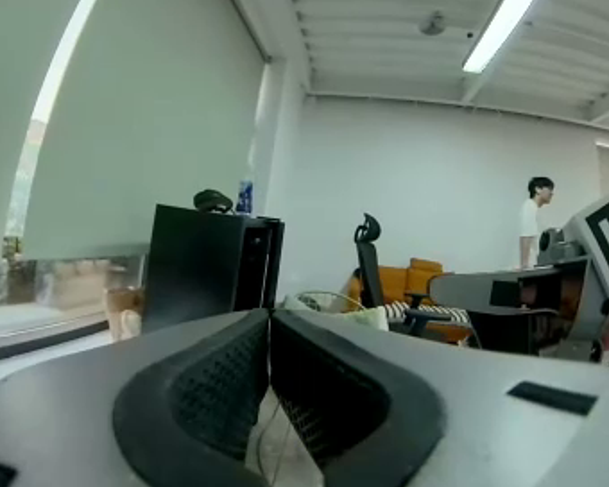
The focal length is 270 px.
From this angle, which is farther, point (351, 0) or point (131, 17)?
point (351, 0)

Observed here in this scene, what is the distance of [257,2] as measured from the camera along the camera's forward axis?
4.757ft

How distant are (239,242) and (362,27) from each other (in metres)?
2.345

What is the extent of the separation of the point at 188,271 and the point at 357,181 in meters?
2.519

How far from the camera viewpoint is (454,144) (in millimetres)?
2837

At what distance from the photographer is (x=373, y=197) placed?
3.030 meters

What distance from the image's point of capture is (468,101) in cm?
263.7

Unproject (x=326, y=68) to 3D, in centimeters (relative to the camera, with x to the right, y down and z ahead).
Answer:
(31.8, -201.0, 273.3)

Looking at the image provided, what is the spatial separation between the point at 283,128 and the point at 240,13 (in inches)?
43.29

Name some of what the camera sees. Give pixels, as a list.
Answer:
- ceiling strip light (504, 18)

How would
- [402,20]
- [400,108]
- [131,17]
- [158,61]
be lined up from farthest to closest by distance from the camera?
[400,108], [402,20], [158,61], [131,17]

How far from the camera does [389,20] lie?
5.917 feet

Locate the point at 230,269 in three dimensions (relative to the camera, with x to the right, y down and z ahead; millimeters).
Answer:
(-234, 88, 854)

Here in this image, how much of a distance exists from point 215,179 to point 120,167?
0.827 meters

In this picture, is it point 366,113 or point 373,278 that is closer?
point 373,278

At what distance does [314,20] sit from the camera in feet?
6.272

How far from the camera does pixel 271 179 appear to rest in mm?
2268

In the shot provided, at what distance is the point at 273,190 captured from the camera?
2.352 m
